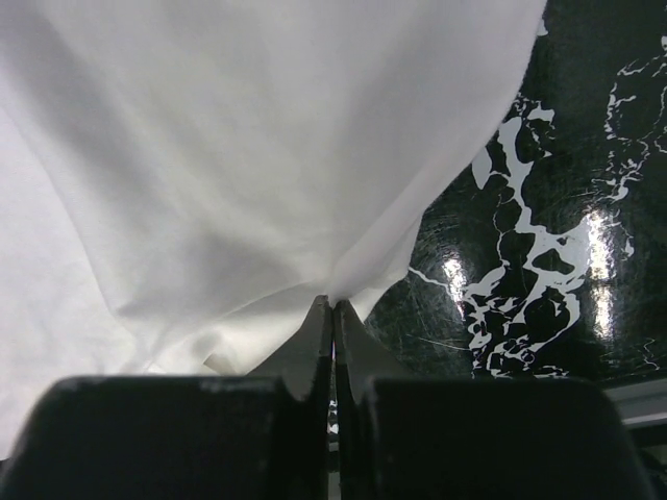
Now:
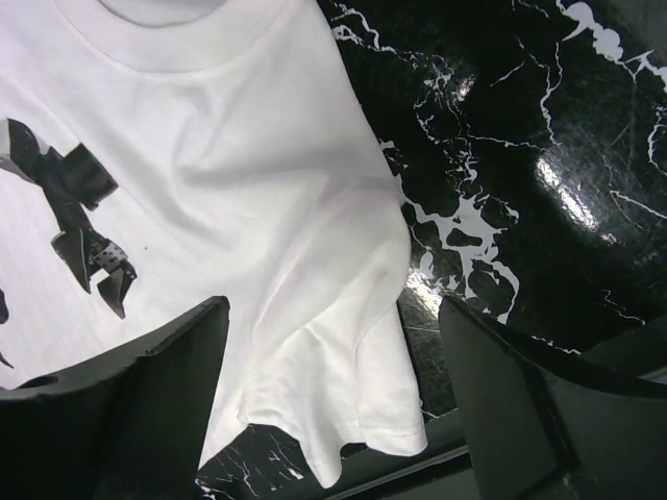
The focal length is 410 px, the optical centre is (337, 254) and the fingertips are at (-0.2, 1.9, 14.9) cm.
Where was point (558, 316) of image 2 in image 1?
[591, 353]
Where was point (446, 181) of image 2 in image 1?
[583, 192]
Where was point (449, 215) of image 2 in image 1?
[558, 232]
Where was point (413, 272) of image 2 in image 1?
[468, 285]
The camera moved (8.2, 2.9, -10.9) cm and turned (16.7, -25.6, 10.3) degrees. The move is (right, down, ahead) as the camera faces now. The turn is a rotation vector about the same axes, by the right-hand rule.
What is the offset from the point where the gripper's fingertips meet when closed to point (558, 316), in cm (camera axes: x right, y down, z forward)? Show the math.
Same point in image 1: (591, 353)
Lens distortion: small
Without the rotation = (591, 353) rotated by (-16.7, 25.6, -10.3) degrees = (1117, 498)
Shift in x = 1117 - 558 = 559 px
Pixels from centre = 1117 - 337 = 780 px
Depth = (focal length * move right - pixels from centre * move ahead) / shift = (410 * 8.2 - 780 * (-10.9)) / 559 = (3362 - (-8502)) / 559 = 11864 / 559 = 21.2 cm
Right of the camera = (x - centre x) * depth / focal length = (558 - 337) * 21.2 / 410 = 11.4 cm
Down from the camera = (y - centre y) * depth / focal length = (316 - 254) * 21.2 / 410 = 3.2 cm
Offset = (right, down, depth) - fingertips = (11.4, 3.2, 21.2) - (-0.2, 1.9, 14.9) = (11.6, 1.3, 6.3) cm
Between the fingers? no
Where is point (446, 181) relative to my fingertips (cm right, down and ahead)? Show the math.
Same point in image 1: (583, 192)
Lens distortion: small
Without the rotation = (583, 192) rotated by (-16.7, 25.6, -10.3) degrees = (927, 226)
Shift in x = 927 - 446 = 481 px
Pixels from centre = 927 - 337 = 590 px
Depth = (focal length * move right - pixels from centre * move ahead) / shift = (410 * 8.2 - 590 * (-10.9)) / 481 = (3362 - (-6431)) / 481 = 9793 / 481 = 20.4 cm
Right of the camera = (x - centre x) * depth / focal length = (446 - 337) * 20.4 / 410 = 5.4 cm
Down from the camera = (y - centre y) * depth / focal length = (181 - 254) * 20.4 / 410 = -3.6 cm
Offset = (right, down, depth) - fingertips = (5.4, -3.6, 20.4) - (-0.2, 1.9, 14.9) = (5.6, -5.5, 5.5) cm
Between the fingers? no
